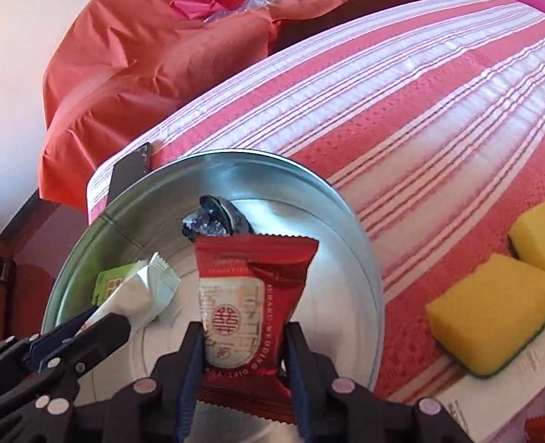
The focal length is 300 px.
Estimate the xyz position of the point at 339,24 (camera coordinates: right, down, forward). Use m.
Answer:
(0.270, -0.753, 0.917)

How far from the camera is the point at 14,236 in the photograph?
1.600 m

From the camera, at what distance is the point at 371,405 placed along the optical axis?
0.206 ft

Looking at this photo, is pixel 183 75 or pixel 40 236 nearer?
pixel 183 75

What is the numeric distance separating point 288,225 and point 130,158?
298mm

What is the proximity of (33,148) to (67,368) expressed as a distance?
2022mm

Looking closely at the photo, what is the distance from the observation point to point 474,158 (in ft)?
0.729

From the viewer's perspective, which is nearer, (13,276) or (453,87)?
(453,87)

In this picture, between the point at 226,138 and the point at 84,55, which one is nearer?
the point at 226,138

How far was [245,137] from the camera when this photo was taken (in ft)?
1.106

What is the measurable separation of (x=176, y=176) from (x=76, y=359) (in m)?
0.173

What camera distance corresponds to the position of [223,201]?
0.721ft

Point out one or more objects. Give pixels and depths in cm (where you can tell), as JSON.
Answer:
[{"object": "white box", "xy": [503, 385]}, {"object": "white sachet", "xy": [145, 292], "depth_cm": 14.5}, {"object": "red wedding snack packet", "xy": [250, 297], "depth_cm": 10.6}, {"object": "round metal tin", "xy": [365, 274]}, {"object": "green tissue pack", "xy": [109, 285]}]

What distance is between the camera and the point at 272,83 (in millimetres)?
400

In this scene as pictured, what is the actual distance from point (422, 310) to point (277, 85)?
0.348 m

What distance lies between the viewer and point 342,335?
0.174m

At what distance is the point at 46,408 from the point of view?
49mm

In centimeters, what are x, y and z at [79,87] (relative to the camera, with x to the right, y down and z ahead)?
(-77.8, -59.4, 94.4)
